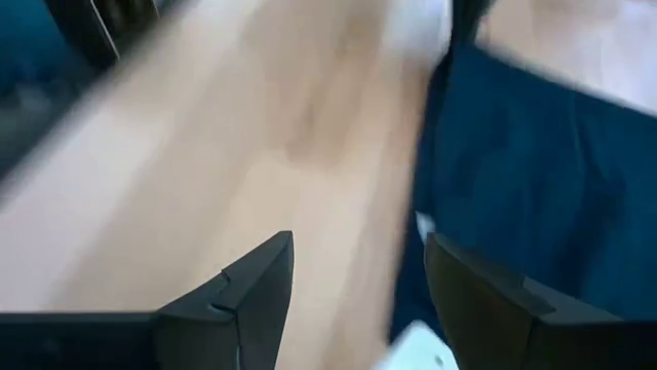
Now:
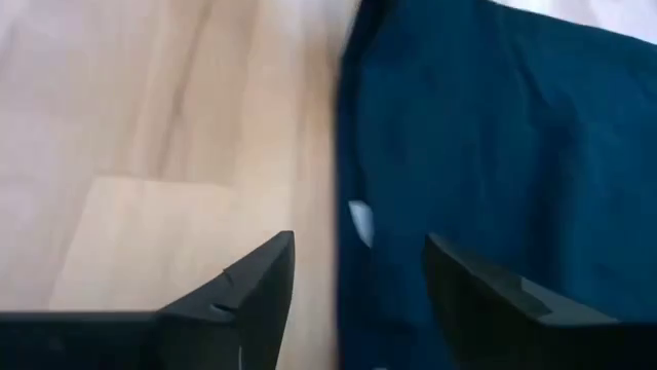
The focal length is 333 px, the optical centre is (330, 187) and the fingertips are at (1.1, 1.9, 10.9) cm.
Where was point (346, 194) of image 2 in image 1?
[415, 207]
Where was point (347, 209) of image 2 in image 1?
[414, 217]
